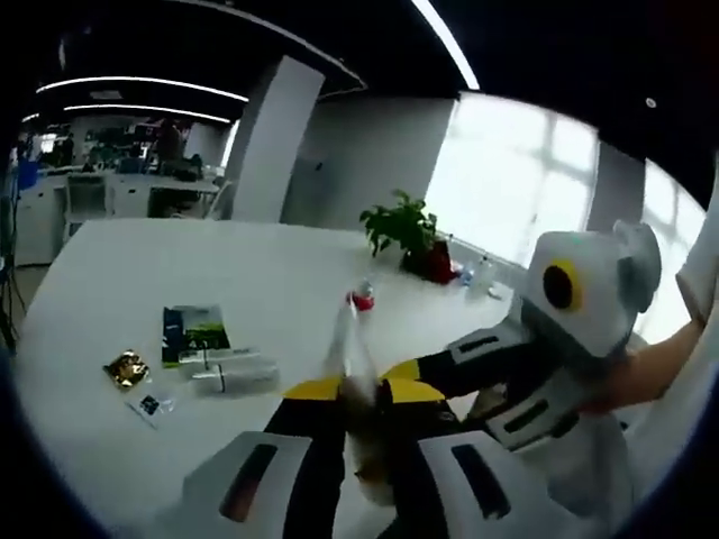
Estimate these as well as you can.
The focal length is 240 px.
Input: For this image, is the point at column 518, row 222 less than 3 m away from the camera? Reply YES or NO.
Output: YES
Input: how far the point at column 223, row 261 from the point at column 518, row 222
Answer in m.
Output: 2.45
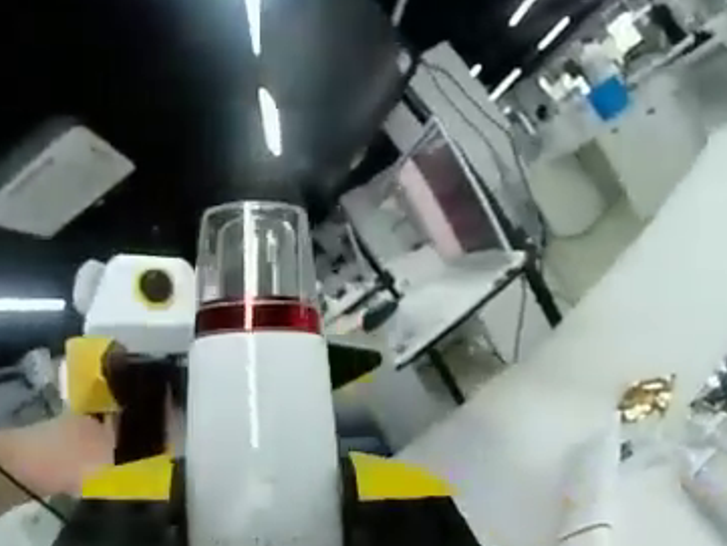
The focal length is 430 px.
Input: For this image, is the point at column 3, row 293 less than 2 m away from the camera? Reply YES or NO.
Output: NO
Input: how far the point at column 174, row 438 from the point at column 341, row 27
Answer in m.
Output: 0.57
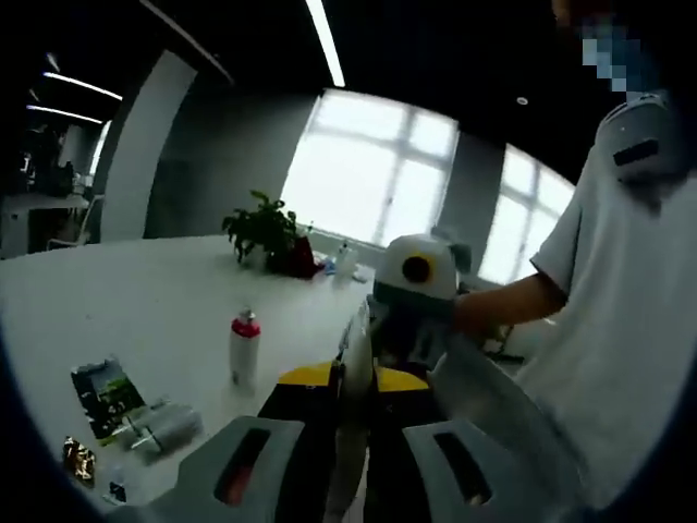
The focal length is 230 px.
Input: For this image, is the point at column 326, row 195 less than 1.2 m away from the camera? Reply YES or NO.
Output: NO
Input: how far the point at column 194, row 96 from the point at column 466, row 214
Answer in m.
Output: 4.37
